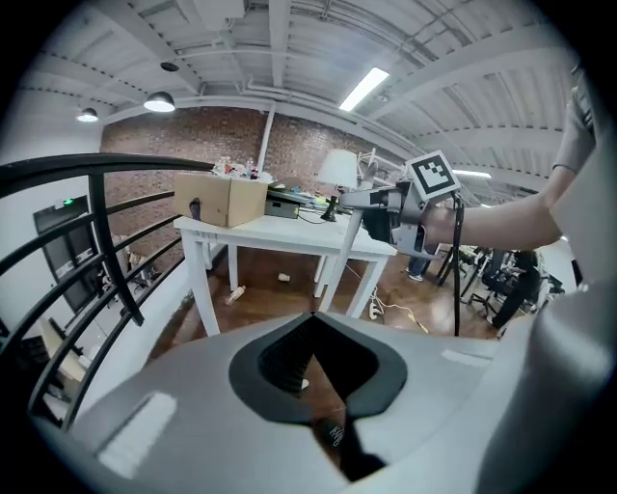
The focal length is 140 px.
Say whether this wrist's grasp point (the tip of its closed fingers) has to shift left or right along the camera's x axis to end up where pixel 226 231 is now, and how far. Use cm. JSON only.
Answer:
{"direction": "left", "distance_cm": 25.8}

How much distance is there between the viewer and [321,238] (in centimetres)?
49.5

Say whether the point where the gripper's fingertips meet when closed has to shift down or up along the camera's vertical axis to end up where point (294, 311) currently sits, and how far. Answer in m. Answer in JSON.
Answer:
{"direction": "down", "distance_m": 0.515}

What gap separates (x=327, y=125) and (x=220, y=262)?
3488 mm

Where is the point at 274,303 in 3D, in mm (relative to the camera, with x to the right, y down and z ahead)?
(-291, 517, 1130)

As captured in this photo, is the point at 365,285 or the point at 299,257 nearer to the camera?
the point at 365,285

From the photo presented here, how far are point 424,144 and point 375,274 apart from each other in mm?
4119

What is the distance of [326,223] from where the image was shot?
2.402ft

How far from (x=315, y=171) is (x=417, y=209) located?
3420 mm

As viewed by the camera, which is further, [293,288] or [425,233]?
[293,288]

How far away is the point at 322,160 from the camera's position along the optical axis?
3.128 metres

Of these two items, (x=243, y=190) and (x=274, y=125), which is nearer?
(x=243, y=190)

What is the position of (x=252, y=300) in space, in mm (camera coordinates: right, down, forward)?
(-470, 489, 1098)

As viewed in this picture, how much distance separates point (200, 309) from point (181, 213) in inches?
17.02

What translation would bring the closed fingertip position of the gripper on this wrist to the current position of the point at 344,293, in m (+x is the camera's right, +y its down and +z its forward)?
(0.357, 0.494, 1.325)

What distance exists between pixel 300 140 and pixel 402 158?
111.56 inches

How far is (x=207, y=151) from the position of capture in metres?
2.599

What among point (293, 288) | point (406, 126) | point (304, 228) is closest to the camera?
point (304, 228)

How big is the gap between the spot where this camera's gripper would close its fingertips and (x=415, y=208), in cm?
18.6

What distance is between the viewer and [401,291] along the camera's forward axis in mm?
1624

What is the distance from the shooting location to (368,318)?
1150mm

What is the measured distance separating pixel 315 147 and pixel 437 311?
12.201ft

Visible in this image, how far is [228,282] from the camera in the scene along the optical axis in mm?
1215

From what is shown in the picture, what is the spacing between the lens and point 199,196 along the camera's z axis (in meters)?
0.365

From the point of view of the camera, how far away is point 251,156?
2.842 metres

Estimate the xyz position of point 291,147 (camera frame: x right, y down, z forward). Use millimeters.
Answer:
(-398, -2102, 2907)

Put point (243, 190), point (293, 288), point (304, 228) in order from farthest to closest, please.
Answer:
point (293, 288), point (304, 228), point (243, 190)
